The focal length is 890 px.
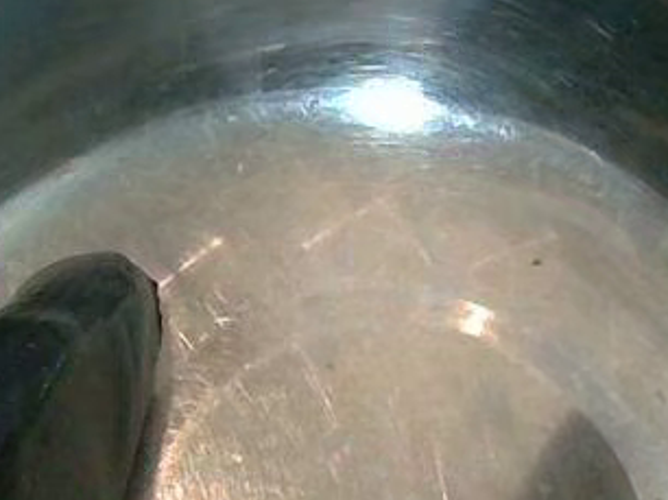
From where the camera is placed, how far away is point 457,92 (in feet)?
0.412

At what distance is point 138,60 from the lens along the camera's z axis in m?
0.113

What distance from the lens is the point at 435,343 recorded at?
0.381 feet

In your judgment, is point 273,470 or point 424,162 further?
point 424,162

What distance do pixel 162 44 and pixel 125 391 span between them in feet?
0.153

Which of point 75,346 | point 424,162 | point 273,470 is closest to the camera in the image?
point 75,346

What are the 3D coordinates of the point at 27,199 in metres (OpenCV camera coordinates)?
(-0.038, -0.006, 0.112)

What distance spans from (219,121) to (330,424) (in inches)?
1.73

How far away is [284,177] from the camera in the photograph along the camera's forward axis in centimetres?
12.2

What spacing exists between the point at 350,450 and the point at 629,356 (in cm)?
4.1

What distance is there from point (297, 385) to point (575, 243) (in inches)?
1.76

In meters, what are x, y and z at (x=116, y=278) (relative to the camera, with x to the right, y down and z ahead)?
(-0.023, 0.003, 0.093)

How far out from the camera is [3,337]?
7.3 centimetres

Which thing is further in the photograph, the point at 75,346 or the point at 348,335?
the point at 348,335

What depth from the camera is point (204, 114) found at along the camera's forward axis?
0.397 feet

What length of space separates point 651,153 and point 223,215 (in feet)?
0.199

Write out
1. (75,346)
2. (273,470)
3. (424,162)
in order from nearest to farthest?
(75,346)
(273,470)
(424,162)

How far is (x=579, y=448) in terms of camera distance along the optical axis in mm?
112

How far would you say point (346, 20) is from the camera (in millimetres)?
119

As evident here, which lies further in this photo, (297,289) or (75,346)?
(297,289)

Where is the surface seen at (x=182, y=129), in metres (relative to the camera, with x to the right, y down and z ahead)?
(-0.020, -0.016, 0.120)

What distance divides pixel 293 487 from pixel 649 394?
5.0 cm

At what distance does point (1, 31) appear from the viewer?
100 mm
